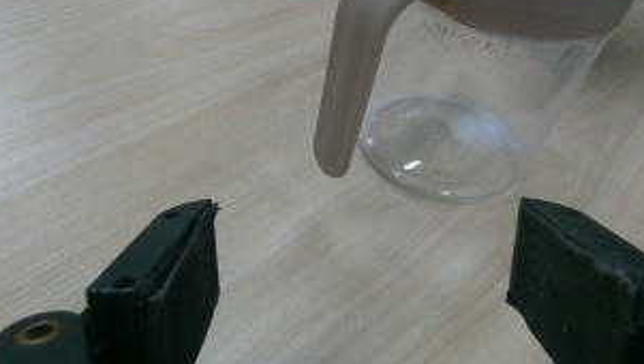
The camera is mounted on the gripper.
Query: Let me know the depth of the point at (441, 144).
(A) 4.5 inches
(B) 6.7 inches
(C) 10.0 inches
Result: B
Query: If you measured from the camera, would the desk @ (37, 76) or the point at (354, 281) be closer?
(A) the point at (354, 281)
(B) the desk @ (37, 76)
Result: A
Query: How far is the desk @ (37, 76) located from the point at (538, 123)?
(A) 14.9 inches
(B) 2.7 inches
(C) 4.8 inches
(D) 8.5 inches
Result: D
